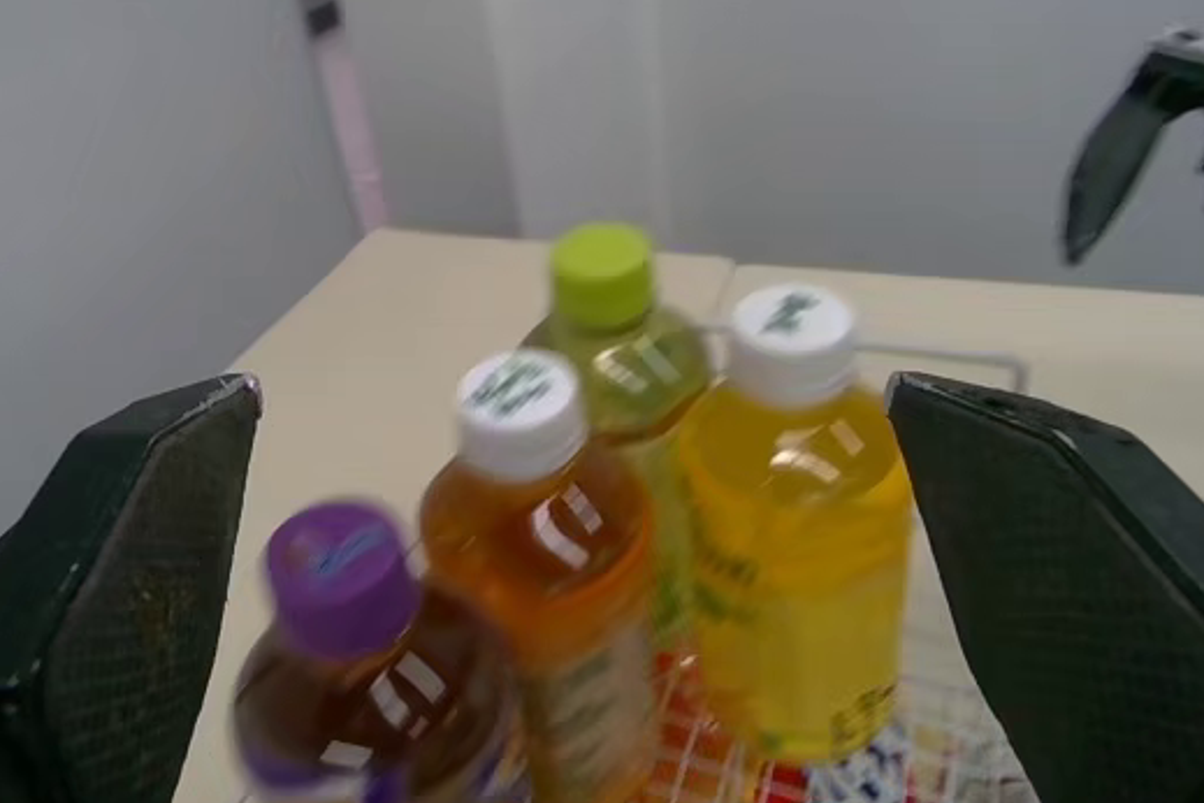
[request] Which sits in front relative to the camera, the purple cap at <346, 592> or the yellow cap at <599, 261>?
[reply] The purple cap is closest.
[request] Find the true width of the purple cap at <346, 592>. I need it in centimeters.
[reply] I'd estimate 2.6 centimeters.
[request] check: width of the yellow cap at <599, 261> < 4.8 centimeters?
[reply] yep
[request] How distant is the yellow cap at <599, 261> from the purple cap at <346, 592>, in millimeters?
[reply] Just about 119 millimeters.
